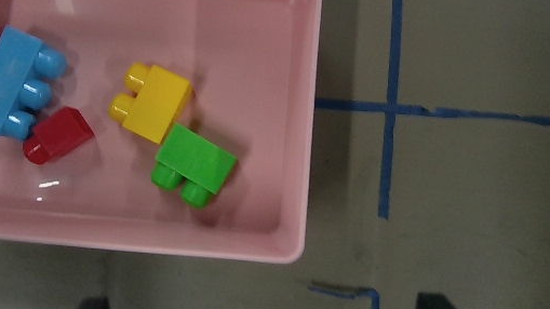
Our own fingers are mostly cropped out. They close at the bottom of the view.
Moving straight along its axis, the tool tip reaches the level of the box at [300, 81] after 0.261 m.
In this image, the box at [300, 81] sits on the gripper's right.
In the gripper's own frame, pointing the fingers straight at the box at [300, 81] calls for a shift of 0.050 m to the right and 0.068 m up.
